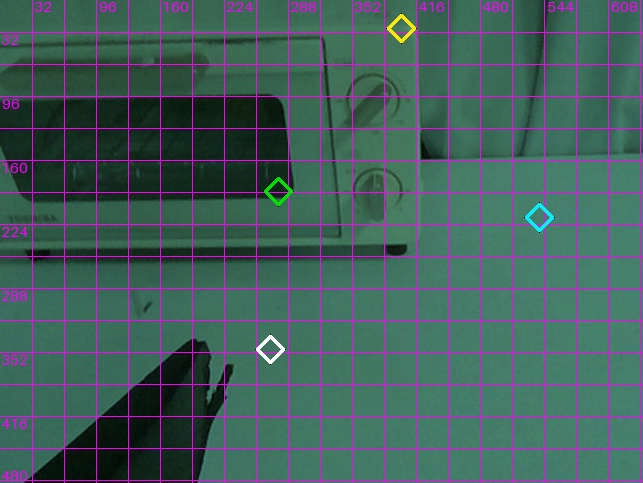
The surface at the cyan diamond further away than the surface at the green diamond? Yes
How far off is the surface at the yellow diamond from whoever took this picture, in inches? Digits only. 16.0
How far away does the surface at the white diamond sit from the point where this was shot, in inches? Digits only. 18.3
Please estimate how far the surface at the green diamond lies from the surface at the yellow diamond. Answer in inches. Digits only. 6.2
